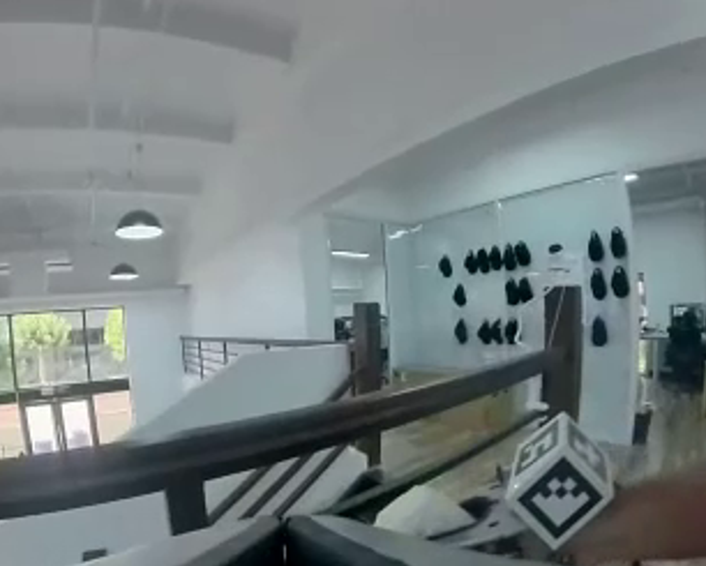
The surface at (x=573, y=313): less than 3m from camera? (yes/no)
yes

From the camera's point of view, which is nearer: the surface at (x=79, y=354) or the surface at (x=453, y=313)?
In the comparison between the surface at (x=79, y=354) and the surface at (x=453, y=313), the closer to the camera is the surface at (x=453, y=313).

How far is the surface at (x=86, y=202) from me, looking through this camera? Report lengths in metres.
From where the picture was taken, the surface at (x=86, y=202) is about 4.36m away.

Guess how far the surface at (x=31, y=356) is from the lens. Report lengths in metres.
The range from the camera to the surface at (x=31, y=356) is 4.41m.

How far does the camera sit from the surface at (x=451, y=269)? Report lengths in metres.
Relative to the camera, the surface at (x=451, y=269) sits at a depth of 3.99m.

